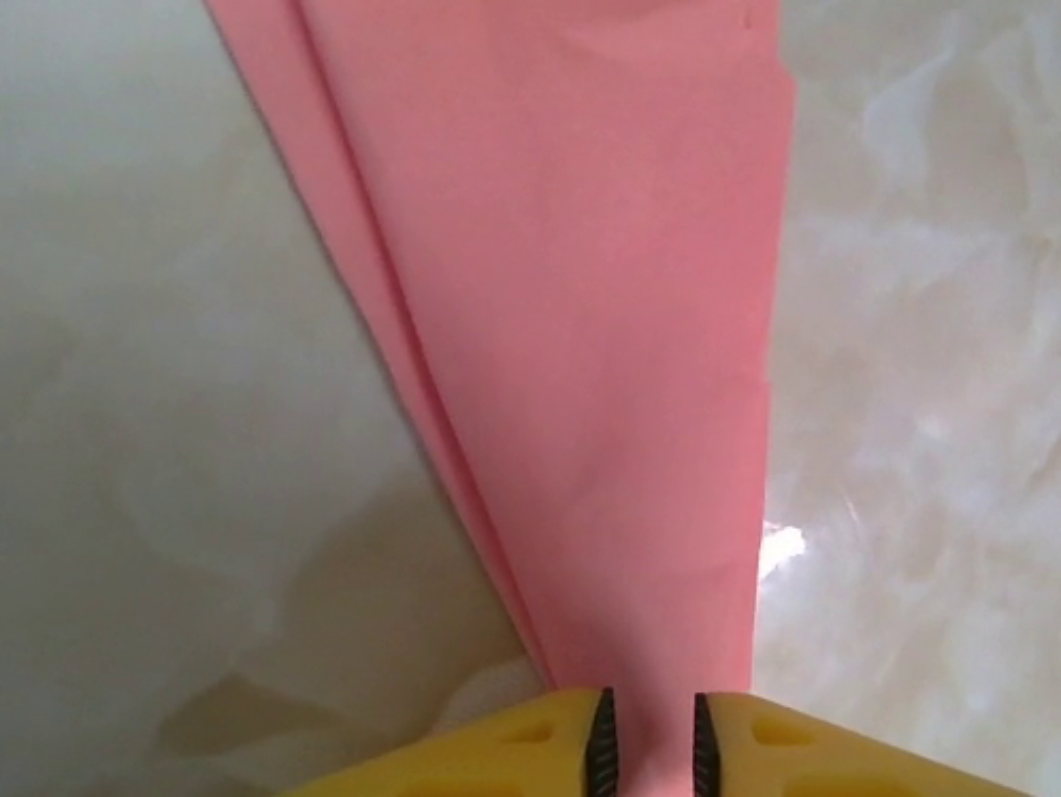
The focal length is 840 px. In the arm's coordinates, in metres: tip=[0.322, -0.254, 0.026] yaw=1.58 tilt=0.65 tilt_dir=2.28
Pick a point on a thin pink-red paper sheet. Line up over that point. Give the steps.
Thin pink-red paper sheet: pixel (527, 107)
Spot straight below the gripper: (625, 708)
Offset right in the image ≈ -0.012 m
Offset up in the image ≈ 0.069 m
Image right, in the arm's axes = (cos(yaw), sin(yaw)) = (cos(1.58), sin(1.58)) = (-0.009, 1.000)
Image up, in the arm's axes = (-sin(yaw), cos(yaw)) = (-1.000, -0.009)
Move = offset right * image right + offset up * image up = -0.012 * (-0.009, 1.000) + 0.069 * (-1.000, -0.009) = (-0.069, -0.013) m
Target = tip + move = (0.322, -0.254) + (-0.069, -0.013) = (0.253, -0.267) m
Distance to move = sqrt((-0.069)^2 + (-0.013)^2) = 0.070 m
Lined up already (within 0.02 m)? 0.070 >= 0.02, so no
